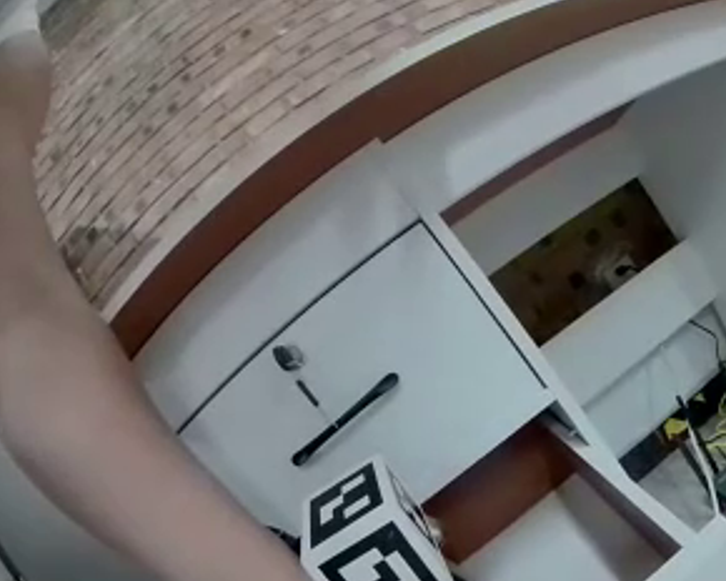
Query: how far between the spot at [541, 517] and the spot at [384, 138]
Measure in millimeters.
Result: Roughly 416 millimetres.
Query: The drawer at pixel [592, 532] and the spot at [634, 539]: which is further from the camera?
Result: The drawer at pixel [592, 532] is more distant.
